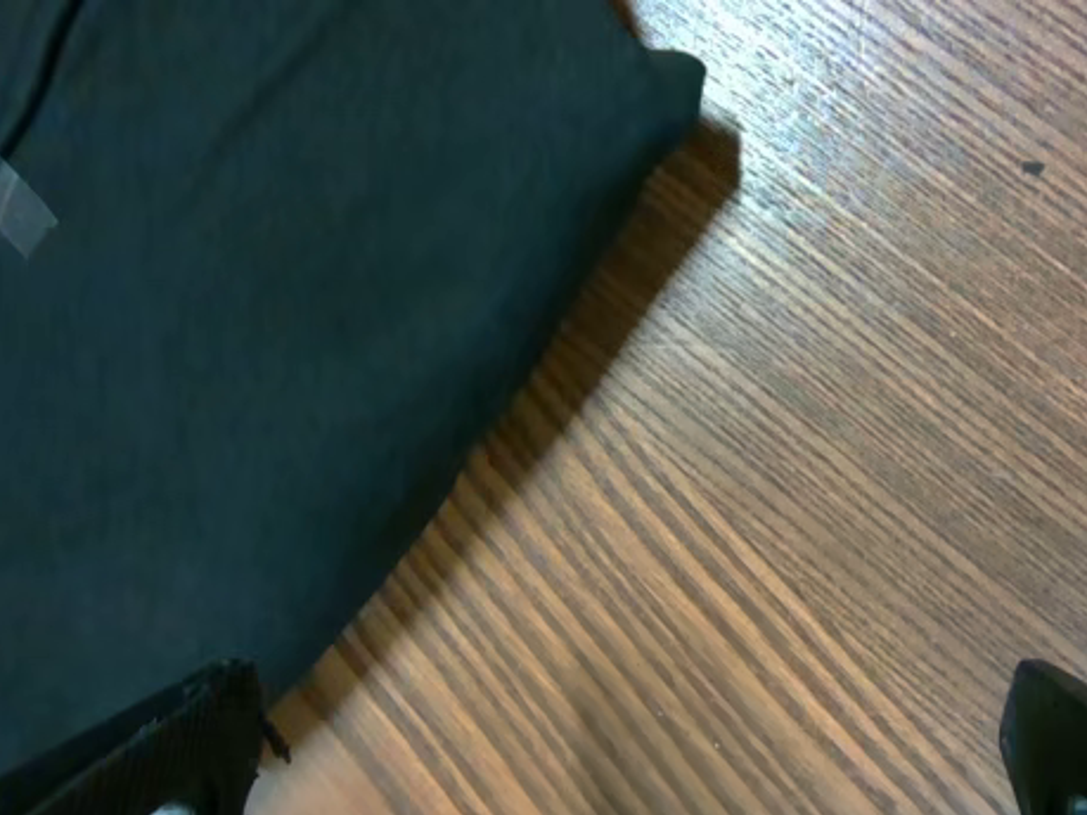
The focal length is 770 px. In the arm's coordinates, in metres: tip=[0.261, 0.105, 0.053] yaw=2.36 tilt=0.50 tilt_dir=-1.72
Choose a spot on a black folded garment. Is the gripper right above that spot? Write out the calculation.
Black folded garment: at (211, 332)
Where the gripper would land: (735, 577)
Error right in the image ≈ -0.127 m
Error up in the image ≈ 0.051 m
Image right, in the arm's axes = (cos(yaw), sin(yaw)) = (cos(2.36), sin(2.36)) = (-0.710, 0.704)
Image up, in the arm's axes = (-sin(yaw), cos(yaw)) = (-0.704, -0.710)
Move = error right × image right + error up × image up = -0.127 × (-0.710, 0.704) + 0.051 × (-0.704, -0.710) = (0.054, -0.126) m
Goal = tip + move = (0.261, 0.105) + (0.054, -0.126) = (0.315, -0.021) m
Distance to move = √(0.054² + (-0.126)²) = 0.137 m
Lined up (within 0.02 m)? 0.137 ≥ 0.02, so no
